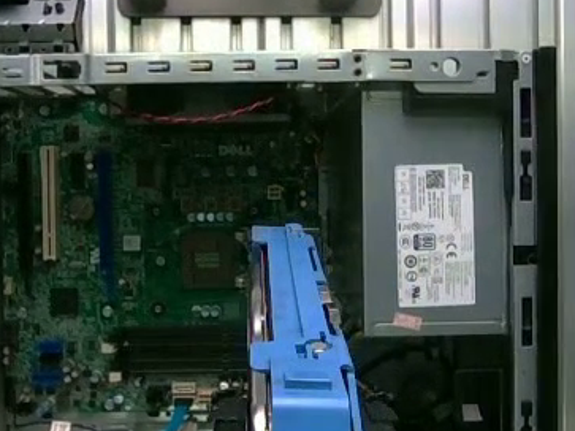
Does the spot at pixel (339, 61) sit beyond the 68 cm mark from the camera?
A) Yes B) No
B
